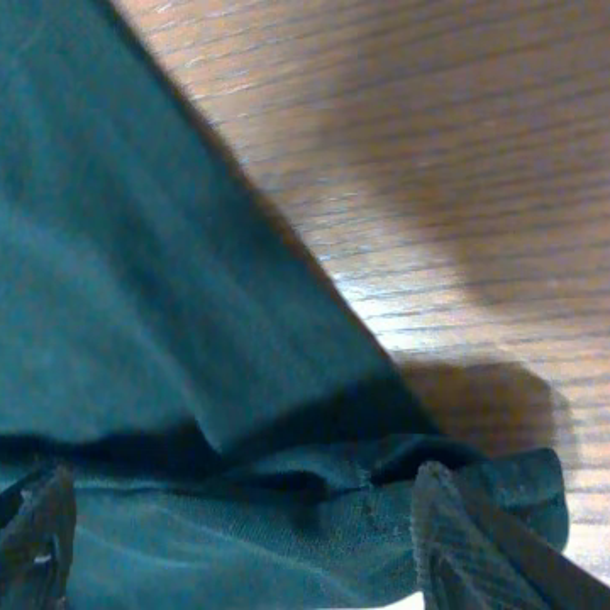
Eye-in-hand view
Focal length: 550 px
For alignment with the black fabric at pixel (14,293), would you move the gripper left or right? Left
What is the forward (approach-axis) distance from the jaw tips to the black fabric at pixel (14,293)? Around 77 mm
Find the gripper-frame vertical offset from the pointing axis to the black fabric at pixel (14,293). Up by 6 mm
